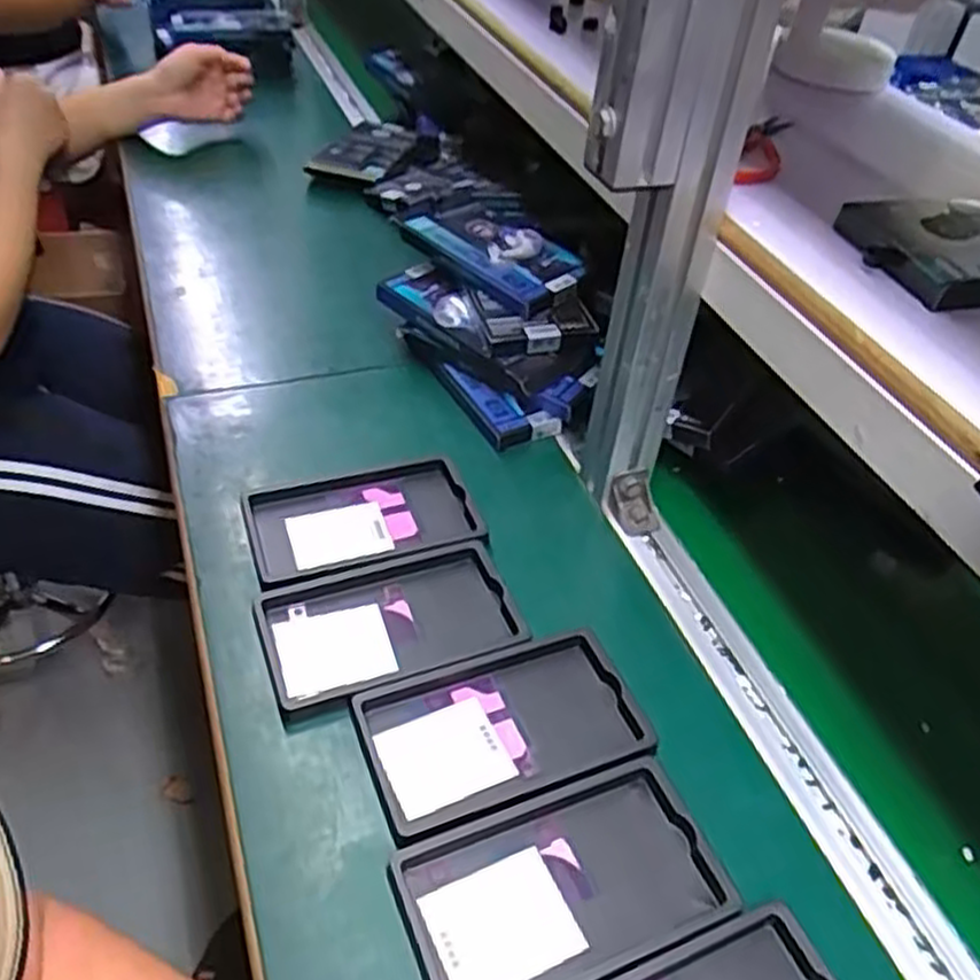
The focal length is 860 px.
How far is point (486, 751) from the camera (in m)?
0.499
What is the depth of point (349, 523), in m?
0.614
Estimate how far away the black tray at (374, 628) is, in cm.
55.6
